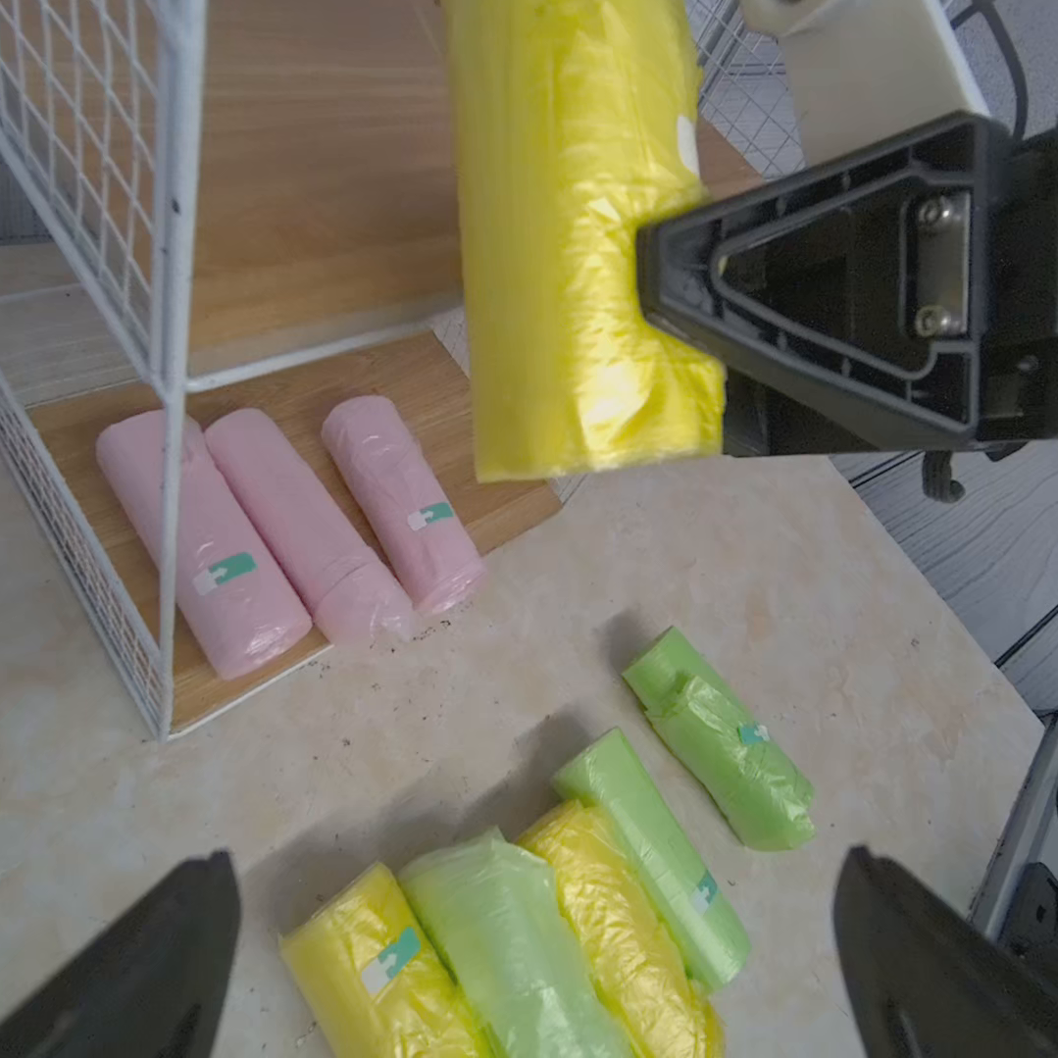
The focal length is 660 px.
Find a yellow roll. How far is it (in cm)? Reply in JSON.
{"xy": [635, 962], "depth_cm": 31.6}
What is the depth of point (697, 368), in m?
0.126
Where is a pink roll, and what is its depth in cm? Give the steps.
Position in the image: (354, 598)
Edge pixels: (228, 414), (378, 634)
Span in pixels = sqrt((378 - 228)**2 + (634 - 414)**2) = 266 px
Physical span ~ 14.1 cm
Depth = focal length * physical span / span in pixels = 660 * 14.1 / 266 = 35.0 cm
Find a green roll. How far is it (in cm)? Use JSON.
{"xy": [603, 778], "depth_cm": 36.5}
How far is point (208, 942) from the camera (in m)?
0.084
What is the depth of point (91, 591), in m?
0.317
